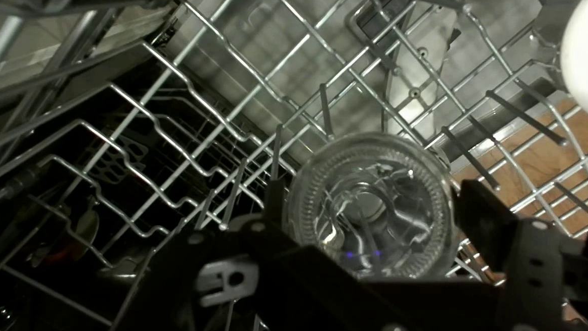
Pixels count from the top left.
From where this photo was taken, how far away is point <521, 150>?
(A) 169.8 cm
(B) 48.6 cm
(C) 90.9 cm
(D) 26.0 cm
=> (D) 26.0 cm
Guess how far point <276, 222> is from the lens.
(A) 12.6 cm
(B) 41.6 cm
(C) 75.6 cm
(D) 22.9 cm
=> (A) 12.6 cm
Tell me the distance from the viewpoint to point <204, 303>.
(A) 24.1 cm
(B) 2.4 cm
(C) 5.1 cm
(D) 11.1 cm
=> (D) 11.1 cm
